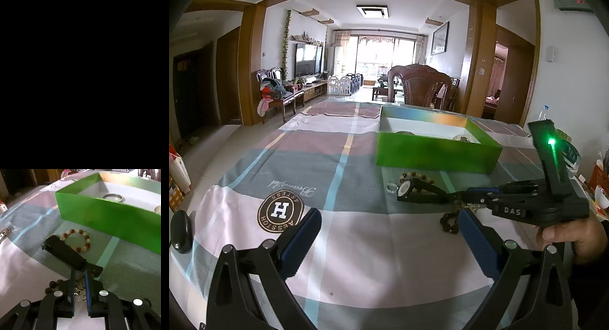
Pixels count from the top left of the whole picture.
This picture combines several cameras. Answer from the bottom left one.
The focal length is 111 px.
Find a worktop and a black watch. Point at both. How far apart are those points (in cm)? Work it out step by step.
Worktop: at (145, 280), depth: about 13.7 cm
Black watch: at (67, 253), depth: about 16.3 cm
Gap across the image: about 12.2 cm
Depth gap = 16.3 - 13.7 = 2.6 cm
Total distance = sqrt(gap across the image^2 + depth gap^2) = sqrt(12.2^2 + 2.6^2) = 12.5 cm
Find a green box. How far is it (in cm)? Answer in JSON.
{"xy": [119, 217], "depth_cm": 16.5}
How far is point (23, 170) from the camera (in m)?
3.195
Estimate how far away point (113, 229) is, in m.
0.193
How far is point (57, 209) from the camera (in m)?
0.307
